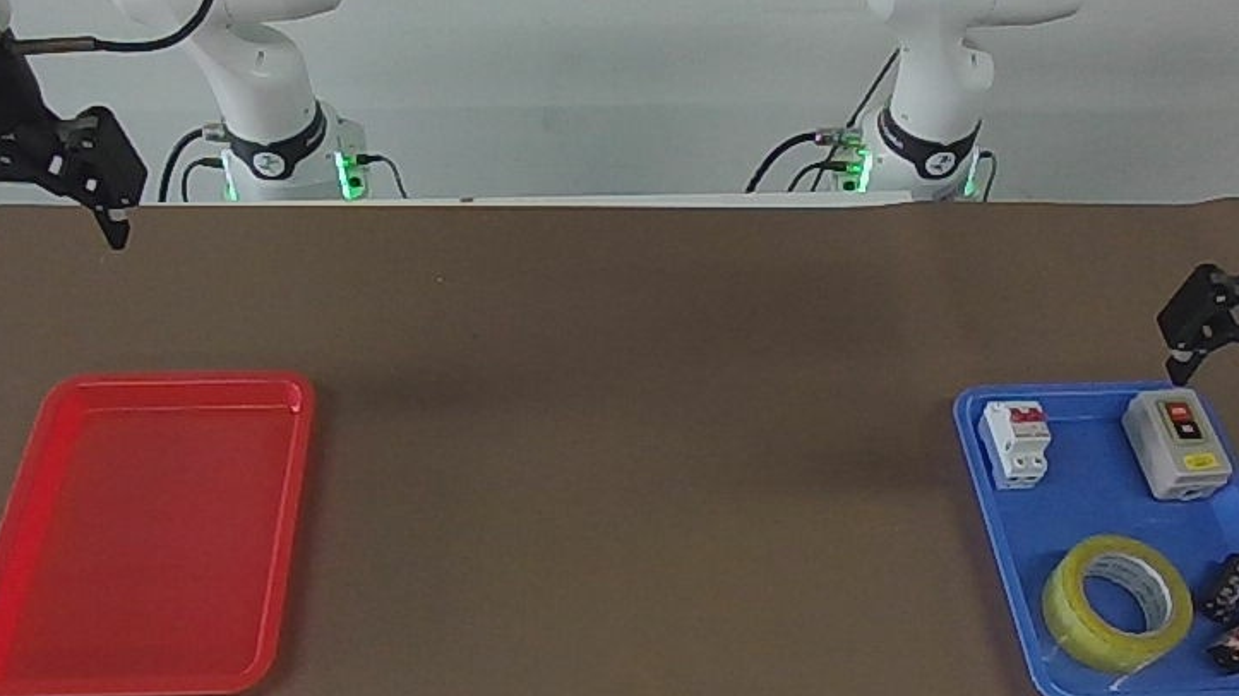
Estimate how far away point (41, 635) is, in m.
0.920
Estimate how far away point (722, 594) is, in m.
0.961
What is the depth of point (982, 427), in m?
1.038
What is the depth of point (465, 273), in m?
1.184
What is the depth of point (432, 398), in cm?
107.9
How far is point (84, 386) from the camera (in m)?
1.052
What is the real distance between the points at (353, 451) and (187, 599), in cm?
20.5
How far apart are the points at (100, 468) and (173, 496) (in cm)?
8.4
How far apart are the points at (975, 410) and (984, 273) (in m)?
0.220
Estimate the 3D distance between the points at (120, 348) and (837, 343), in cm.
76.1
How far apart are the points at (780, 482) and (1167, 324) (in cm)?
39.3
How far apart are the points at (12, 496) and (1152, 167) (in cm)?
201.8
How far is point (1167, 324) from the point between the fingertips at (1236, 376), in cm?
8.7
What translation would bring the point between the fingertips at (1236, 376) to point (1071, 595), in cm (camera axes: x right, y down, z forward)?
-5.7, 18.6, 14.5
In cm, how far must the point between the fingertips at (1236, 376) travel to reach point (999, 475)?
27.0
